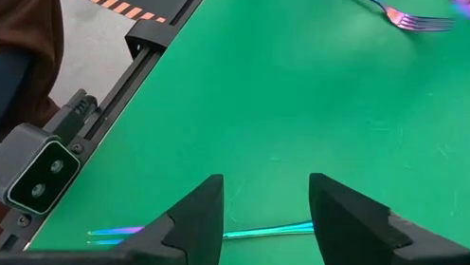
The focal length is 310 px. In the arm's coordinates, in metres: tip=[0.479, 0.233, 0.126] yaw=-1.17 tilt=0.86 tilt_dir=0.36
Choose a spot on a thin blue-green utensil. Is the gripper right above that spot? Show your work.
Thin blue-green utensil: pixel (264, 232)
Where the gripper would land: (242, 241)
Offset right in the picture ≈ 0.016 m
Offset up in the picture ≈ 0.006 m
Picture right, in the arm's axes = (cos(yaw), sin(yaw)) = (cos(-1.17), sin(-1.17)) = (0.390, -0.921)
Picture up, in the arm's axes = (-sin(yaw), cos(yaw)) = (0.921, 0.390)
Move = offset right · picture right + offset up · picture up = 0.016 · (0.390, -0.921) + 0.006 · (0.921, 0.390) = (0.012, -0.012) m
Target = tip + move = (0.479, 0.233) + (0.012, -0.012) = (0.491, 0.221) m
Distance to move = √(0.012² + (-0.012)²) = 0.017 m
Lined up (within 0.02 m)? 0.017 < 0.02, so yes
